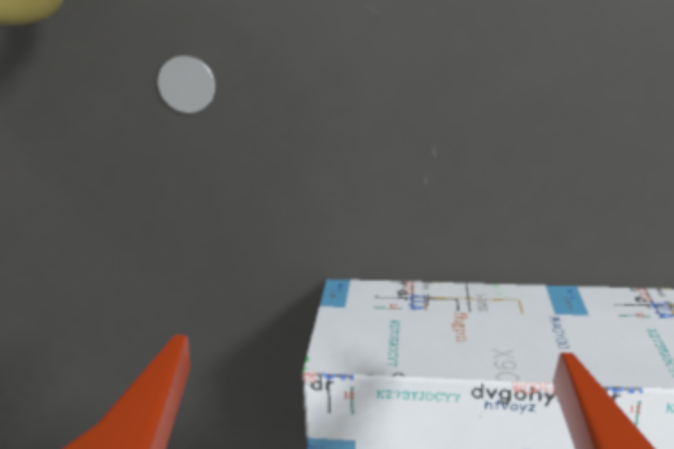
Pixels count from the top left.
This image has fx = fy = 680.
**Question:** How far vertically does the box at <490, 433> sit from the gripper's forward line, in the gripper's own frame in millimeters?
**Answer:** 66 millimeters down

**Question:** how far till the fingertips are even with the coin at <186, 83>
Give it in millimeters.
**Answer:** 115 millimeters

**Question:** I'm the arm. In my wrist camera, how far is the coin at <186, 83> above or below where I'm pointing in millimeters?
**Answer:** 16 millimeters up

**Question:** Determine the left-right offset of the box at <490, 433> from the fingertips. Give it in millimeters.
**Answer:** 39 millimeters right

